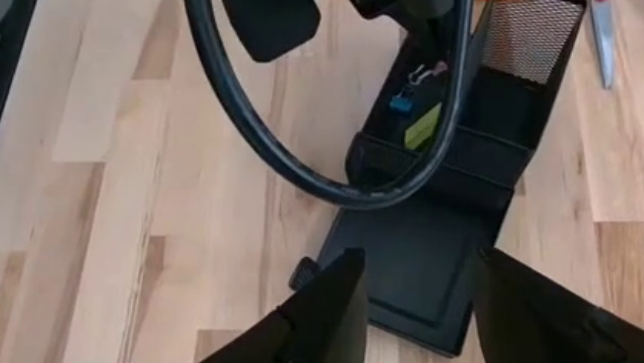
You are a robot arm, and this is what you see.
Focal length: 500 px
From pixel (329, 305), how far is pixel (570, 148) in cm? Answer: about 32.1 centimeters
Pixel (329, 305) vs pixel (444, 303): is the first one nearer the camera? Answer: yep
What's the camera's distance to pixel (521, 297) in cm? Answer: about 7.6 centimeters
Can you tell me which is farther away, pixel (171, 314) or pixel (229, 40)? Answer: pixel (229, 40)
Depth estimate for pixel (570, 148), please. Report lengths in cm. Answer: about 33.9 centimeters
Work out how far pixel (431, 102) is from the camera's viewpoint. Report lengths in cm. Answer: about 36.2 centimeters
